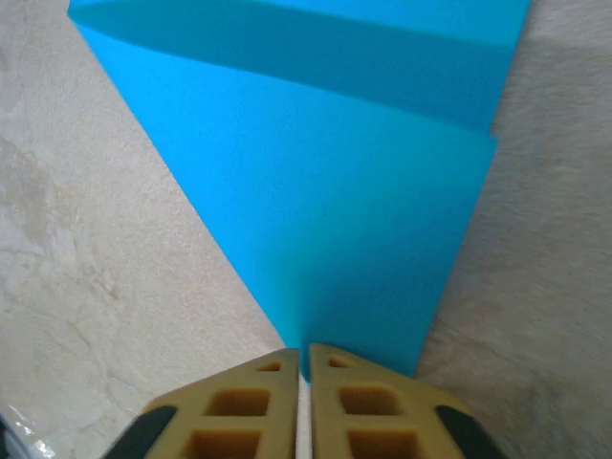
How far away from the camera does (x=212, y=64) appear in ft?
0.281

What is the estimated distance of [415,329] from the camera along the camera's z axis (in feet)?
0.249

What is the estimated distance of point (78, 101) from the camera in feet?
0.403

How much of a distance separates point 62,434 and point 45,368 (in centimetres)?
4.3

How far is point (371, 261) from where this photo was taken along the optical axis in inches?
2.99

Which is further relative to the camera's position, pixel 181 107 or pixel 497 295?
pixel 181 107

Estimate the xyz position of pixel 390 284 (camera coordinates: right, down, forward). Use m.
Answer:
(0.017, 0.011, 0.075)

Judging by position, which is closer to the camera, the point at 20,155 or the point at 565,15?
the point at 565,15

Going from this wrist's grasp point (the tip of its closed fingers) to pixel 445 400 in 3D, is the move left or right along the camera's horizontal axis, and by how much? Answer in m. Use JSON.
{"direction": "right", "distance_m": 0.024}

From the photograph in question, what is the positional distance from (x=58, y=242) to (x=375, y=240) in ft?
0.466

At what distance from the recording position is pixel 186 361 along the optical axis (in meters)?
0.126

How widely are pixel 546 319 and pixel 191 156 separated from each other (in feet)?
0.277

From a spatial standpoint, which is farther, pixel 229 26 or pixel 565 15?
pixel 229 26

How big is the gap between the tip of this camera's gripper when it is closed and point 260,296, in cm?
2.0

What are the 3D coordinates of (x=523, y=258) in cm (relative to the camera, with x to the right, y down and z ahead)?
(3.7, 0.5, 6.4)

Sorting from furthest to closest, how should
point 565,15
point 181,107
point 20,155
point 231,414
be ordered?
point 20,155 > point 181,107 > point 231,414 > point 565,15

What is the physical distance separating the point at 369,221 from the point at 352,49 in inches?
1.25

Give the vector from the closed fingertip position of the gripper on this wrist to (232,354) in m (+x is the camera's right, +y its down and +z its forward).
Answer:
(-0.022, 0.004, 0.018)

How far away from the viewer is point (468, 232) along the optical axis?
6.8 centimetres

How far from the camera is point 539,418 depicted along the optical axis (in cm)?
6.9

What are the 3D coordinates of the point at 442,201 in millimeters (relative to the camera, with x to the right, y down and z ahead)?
(24, -5, 66)

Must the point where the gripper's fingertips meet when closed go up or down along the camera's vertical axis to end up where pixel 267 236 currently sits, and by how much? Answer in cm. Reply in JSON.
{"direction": "up", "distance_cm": 3.2}

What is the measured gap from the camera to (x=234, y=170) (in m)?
0.089

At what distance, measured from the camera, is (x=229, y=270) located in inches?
4.10

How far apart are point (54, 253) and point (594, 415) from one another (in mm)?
186

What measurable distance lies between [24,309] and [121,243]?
0.376ft

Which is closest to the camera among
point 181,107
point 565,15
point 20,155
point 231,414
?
point 565,15
